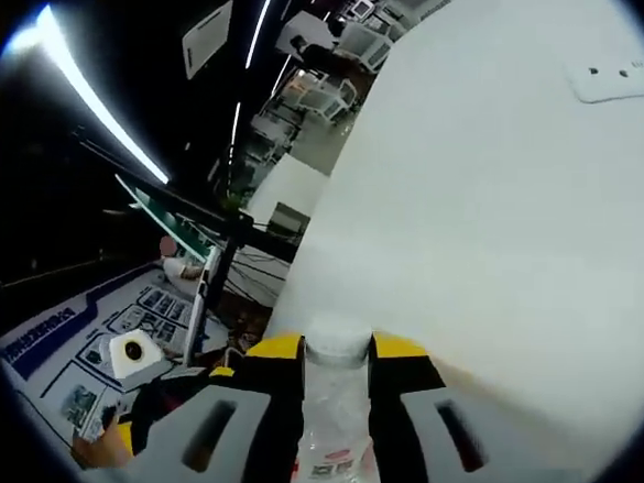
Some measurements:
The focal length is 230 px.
**how far is it the surface at (389, 101) to the surface at (274, 105)
Measure in metres.**
approx. 5.57 metres

**How far into the scene is the surface at (445, 96), counting from the camera? Measure in metres.**
approx. 0.22 metres

**Say the depth of the surface at (228, 175). Measure in metres.**
approx. 5.13 metres

**I'm trying to figure out if the surface at (274, 105) or the surface at (389, 101) is closer to the camera. Which?**
the surface at (389, 101)

**I'm trying to figure out if the surface at (505, 195) or the surface at (318, 155) is closer to the camera. Which?**
the surface at (505, 195)

**Depth estimate for the surface at (303, 97), please. Measure in metres.**
approx. 2.66 metres

